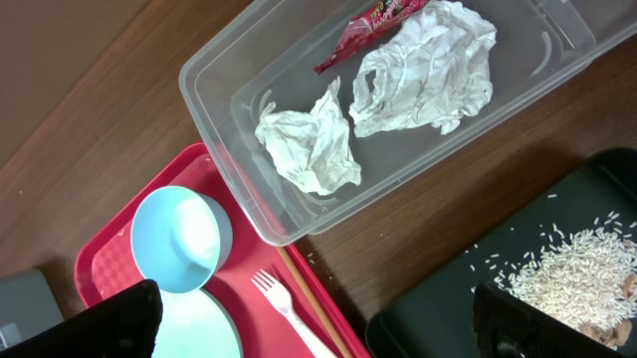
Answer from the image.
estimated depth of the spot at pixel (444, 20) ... 29.3 cm.
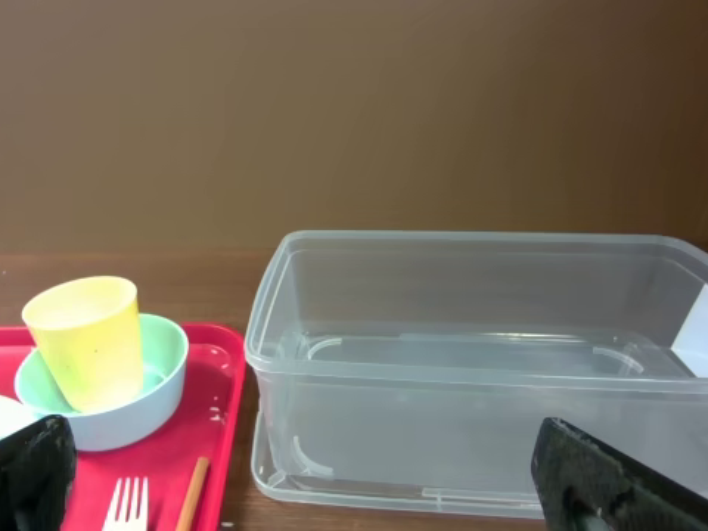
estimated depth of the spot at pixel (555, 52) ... 54.2 cm.
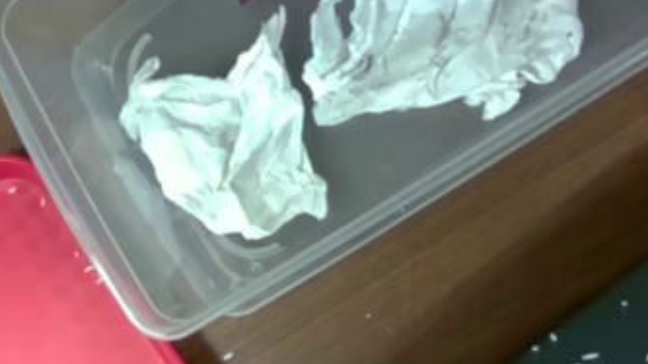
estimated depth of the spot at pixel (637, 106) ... 32.1 cm.
